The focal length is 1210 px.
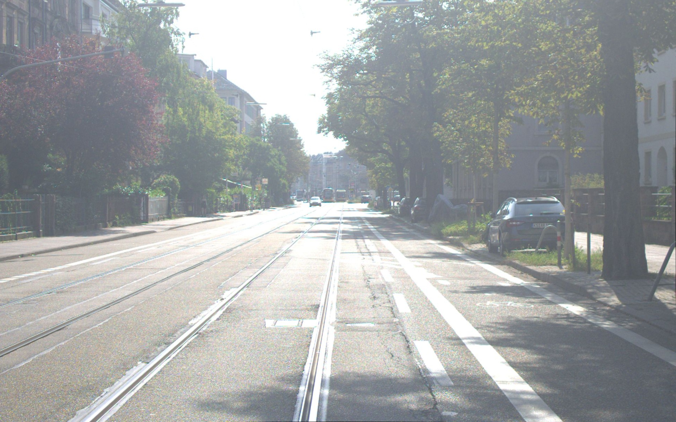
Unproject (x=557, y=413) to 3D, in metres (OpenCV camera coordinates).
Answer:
(1.68, 1.56, 9.15)

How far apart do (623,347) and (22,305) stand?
9605 mm

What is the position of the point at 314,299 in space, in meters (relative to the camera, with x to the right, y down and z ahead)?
(-0.33, 1.45, 19.07)

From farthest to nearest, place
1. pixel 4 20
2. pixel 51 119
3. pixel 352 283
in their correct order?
pixel 4 20
pixel 51 119
pixel 352 283

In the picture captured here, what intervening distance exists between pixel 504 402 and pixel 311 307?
27.4 feet

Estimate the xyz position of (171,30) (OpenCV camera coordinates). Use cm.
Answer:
(-991, -1055, 7276)

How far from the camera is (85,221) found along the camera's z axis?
2037 inches

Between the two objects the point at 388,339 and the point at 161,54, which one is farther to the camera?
the point at 161,54

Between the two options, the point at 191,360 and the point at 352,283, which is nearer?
the point at 191,360

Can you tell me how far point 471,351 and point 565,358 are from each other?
0.98m

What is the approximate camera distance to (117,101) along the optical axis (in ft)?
180

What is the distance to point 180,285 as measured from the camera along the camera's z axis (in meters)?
22.2

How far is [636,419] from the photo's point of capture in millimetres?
8943

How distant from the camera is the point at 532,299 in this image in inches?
769

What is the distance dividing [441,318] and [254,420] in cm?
778

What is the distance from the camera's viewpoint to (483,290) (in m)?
21.4

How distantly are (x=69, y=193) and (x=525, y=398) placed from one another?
44653 mm

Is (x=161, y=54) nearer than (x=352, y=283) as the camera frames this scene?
No

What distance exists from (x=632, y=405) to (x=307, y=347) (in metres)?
4.31

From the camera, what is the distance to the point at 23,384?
1029cm

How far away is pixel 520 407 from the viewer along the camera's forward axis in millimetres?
9245

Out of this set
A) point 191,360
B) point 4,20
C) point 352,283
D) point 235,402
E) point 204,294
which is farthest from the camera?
point 4,20

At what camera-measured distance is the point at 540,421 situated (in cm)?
875
